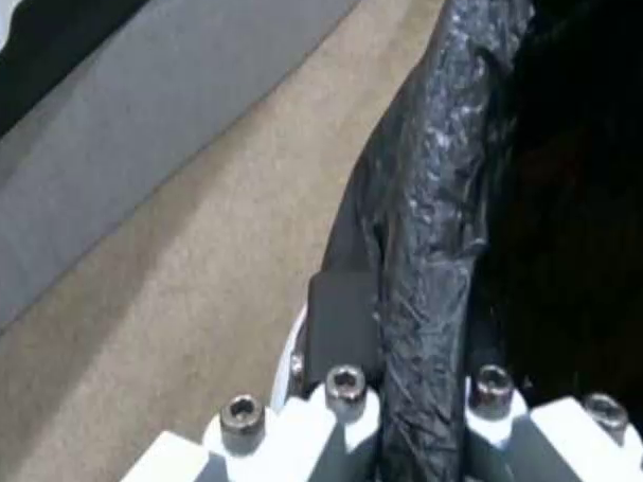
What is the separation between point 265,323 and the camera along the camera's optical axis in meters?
0.565

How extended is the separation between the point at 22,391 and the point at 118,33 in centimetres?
28.5

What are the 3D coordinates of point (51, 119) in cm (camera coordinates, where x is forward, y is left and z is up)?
(49.5, 25.4, 8.6)

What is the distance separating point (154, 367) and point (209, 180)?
0.701 feet

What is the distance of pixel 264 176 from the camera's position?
685mm

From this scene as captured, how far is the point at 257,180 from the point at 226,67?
118 millimetres

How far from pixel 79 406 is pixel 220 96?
1.109 feet

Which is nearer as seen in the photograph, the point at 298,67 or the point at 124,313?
the point at 124,313

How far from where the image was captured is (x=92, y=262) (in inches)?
23.63

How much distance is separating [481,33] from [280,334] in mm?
473

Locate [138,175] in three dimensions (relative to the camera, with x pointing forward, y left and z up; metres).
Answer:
(0.622, 0.217, 0.058)

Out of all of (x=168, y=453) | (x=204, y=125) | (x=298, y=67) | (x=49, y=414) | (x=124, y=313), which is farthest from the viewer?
(x=298, y=67)

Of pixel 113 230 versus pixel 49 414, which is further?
pixel 113 230

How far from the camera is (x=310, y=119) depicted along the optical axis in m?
0.747

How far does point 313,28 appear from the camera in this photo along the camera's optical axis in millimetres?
803

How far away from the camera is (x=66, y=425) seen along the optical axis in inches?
19.67

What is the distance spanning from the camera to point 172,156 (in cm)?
65.8

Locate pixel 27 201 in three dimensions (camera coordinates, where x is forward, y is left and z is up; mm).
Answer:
(508, 285, 28)

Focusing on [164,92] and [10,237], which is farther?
[164,92]

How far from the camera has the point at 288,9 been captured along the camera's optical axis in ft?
2.432

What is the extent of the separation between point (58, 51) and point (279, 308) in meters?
0.282

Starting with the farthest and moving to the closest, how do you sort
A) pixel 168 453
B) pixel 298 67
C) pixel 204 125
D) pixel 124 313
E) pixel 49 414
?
pixel 298 67 → pixel 204 125 → pixel 124 313 → pixel 49 414 → pixel 168 453

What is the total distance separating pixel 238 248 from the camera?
61.9 centimetres
